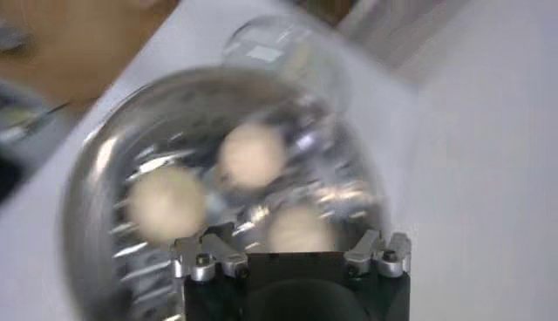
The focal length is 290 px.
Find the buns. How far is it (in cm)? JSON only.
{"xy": [252, 155], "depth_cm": 33.7}
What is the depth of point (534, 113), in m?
0.737
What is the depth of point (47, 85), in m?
1.158
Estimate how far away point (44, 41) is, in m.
1.239
